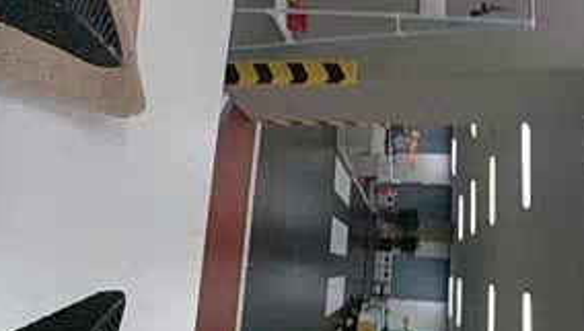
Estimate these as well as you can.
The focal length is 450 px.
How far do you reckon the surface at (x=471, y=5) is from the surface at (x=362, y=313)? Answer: Around 7.96 m.
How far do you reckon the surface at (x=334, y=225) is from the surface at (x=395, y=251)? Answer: Around 6.82 m.
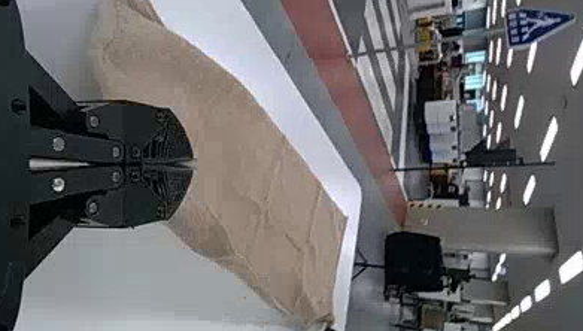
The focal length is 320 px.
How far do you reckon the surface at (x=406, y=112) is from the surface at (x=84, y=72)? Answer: Around 7.50 m.
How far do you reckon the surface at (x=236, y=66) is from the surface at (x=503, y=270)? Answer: Around 9.71 m.
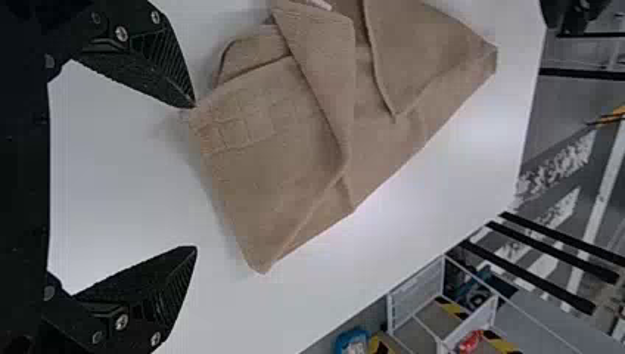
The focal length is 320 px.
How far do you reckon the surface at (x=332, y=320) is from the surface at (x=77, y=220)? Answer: Around 0.43 m.
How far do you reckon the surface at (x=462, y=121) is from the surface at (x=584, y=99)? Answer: Around 3.36 m.
